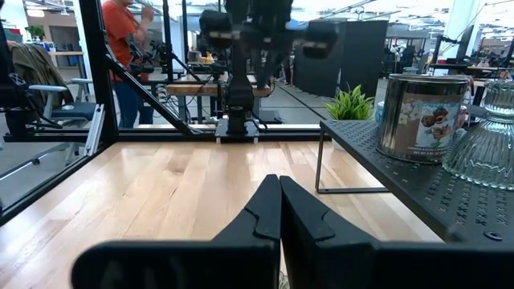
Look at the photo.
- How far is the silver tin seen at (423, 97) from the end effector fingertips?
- 22.9 cm
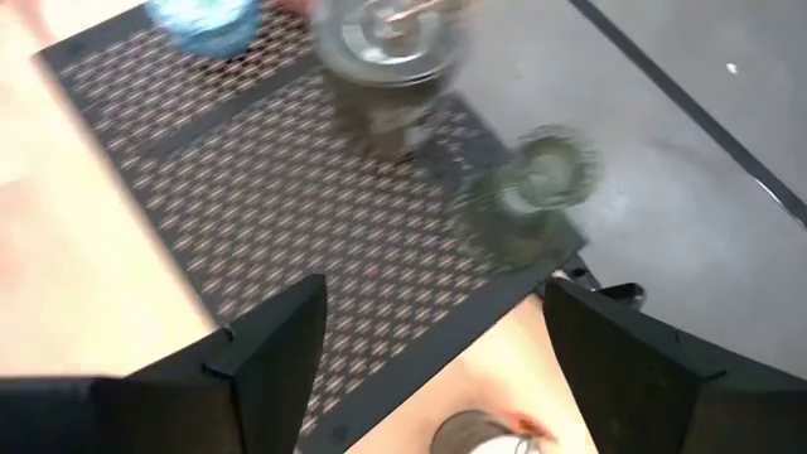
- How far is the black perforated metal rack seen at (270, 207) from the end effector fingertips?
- 17.5 cm
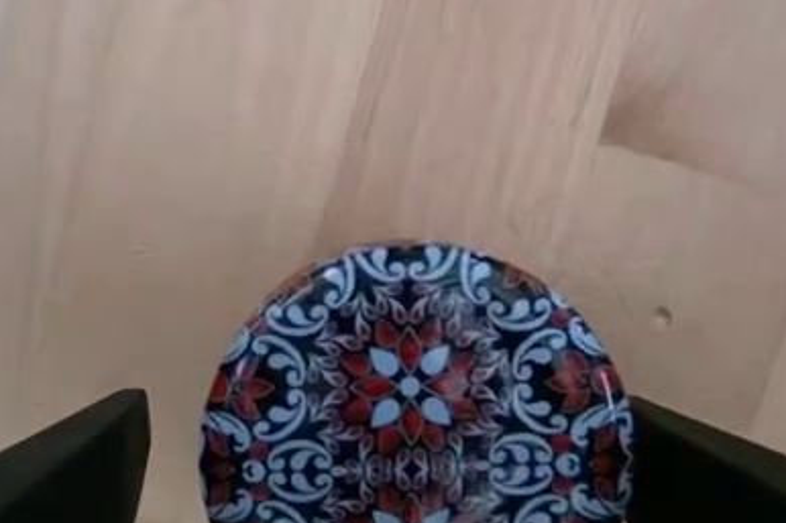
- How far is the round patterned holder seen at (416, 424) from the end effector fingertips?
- 2.1 cm
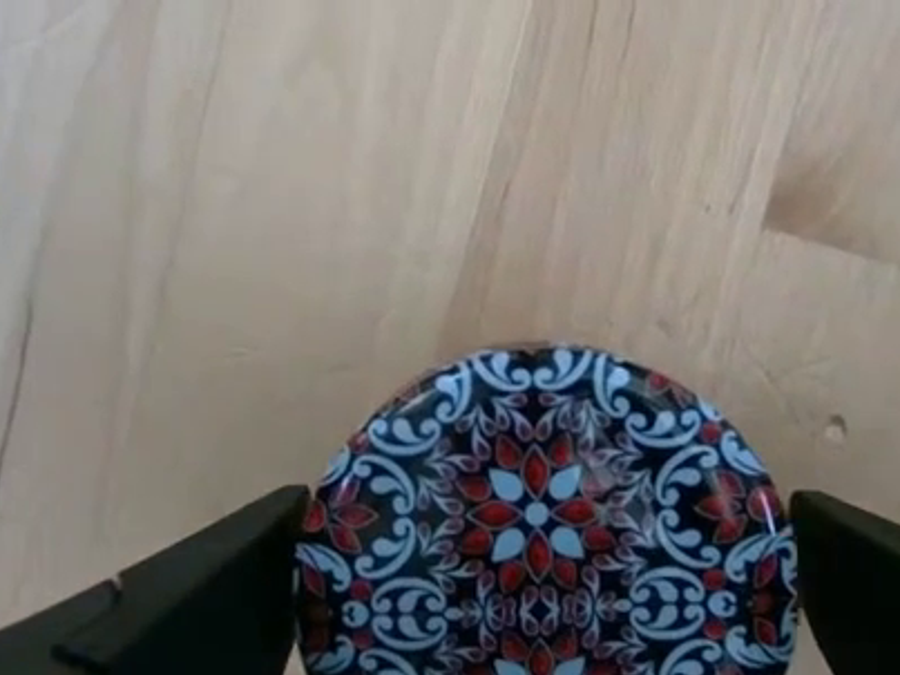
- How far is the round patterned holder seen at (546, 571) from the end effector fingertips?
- 2.7 cm
